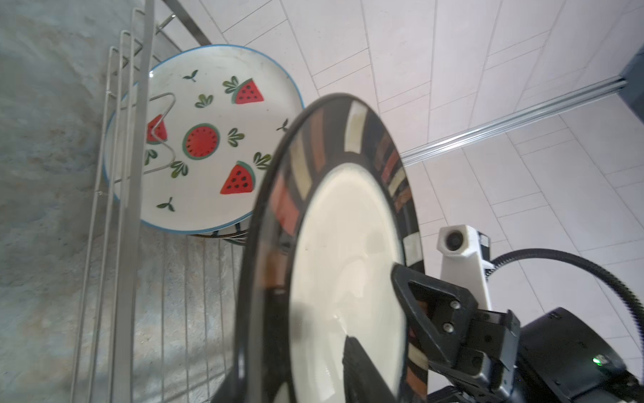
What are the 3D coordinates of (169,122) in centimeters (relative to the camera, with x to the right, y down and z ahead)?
(-16.8, -8.1, 25.1)

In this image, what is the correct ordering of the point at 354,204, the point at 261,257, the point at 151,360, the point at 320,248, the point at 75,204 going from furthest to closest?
the point at 151,360 > the point at 75,204 > the point at 354,204 > the point at 320,248 > the point at 261,257

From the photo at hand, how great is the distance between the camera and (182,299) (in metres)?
0.279

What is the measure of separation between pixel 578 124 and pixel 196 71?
987 mm

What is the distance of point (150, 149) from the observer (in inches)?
9.41

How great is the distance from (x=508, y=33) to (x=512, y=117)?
293mm

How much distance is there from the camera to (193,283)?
11.87 inches

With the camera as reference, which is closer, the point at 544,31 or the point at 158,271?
the point at 158,271

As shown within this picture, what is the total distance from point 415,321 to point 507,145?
0.800 m

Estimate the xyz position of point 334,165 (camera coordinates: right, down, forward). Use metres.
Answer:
(0.006, -0.018, 0.132)

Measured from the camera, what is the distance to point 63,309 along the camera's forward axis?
0.172 metres

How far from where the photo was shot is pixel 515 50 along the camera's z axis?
0.610 meters

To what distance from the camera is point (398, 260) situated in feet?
0.706

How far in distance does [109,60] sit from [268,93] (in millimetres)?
203

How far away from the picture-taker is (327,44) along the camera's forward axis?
0.510 metres

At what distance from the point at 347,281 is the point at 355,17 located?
0.503 metres

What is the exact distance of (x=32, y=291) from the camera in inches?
6.21

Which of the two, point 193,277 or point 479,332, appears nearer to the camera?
point 479,332

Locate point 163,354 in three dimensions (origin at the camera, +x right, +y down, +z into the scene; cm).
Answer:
(-16.9, 15.2, 23.5)

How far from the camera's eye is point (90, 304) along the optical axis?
18.9 cm

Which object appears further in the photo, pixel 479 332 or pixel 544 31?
pixel 544 31

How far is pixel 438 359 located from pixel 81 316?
0.296m

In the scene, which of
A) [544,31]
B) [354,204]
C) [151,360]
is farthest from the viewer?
[544,31]
